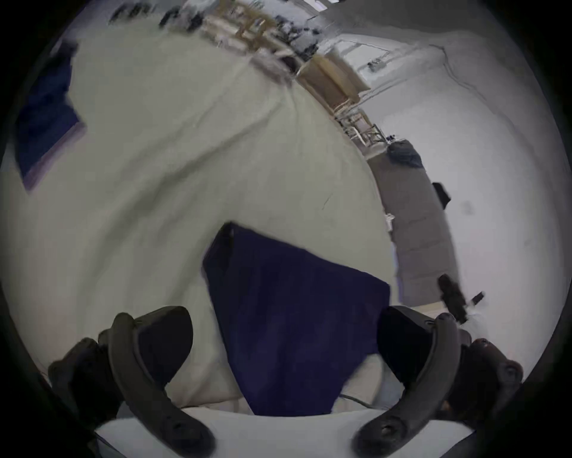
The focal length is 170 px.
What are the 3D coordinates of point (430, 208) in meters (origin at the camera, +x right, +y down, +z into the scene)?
(0.864, -0.124, 0.766)

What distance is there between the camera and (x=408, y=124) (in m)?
2.157

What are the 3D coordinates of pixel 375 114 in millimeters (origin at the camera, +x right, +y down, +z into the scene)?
(1939, -2501, 2777)

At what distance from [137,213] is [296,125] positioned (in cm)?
39.8

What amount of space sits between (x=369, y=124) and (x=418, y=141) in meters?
0.903

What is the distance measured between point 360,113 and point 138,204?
3343 mm

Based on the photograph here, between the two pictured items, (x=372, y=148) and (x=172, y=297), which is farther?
(x=372, y=148)

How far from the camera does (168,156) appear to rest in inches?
5.45

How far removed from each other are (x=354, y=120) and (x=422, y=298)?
113.39 inches

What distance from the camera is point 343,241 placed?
0.340 meters

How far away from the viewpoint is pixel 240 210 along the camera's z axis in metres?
0.186

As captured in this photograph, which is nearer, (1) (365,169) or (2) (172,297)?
(2) (172,297)

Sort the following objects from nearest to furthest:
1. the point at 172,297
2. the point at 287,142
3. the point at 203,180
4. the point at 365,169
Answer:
1. the point at 172,297
2. the point at 203,180
3. the point at 287,142
4. the point at 365,169

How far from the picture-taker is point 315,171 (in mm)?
356

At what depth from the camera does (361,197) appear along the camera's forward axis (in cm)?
57.1

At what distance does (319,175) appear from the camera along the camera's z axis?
365 millimetres

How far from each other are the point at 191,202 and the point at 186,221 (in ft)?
0.064

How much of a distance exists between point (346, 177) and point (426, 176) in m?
0.790

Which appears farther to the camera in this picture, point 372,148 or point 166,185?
point 372,148

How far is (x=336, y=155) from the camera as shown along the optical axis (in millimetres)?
530

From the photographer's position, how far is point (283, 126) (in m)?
0.326

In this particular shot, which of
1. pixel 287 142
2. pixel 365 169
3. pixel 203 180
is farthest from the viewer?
pixel 365 169

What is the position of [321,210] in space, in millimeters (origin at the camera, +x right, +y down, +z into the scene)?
(66, -36, 313)
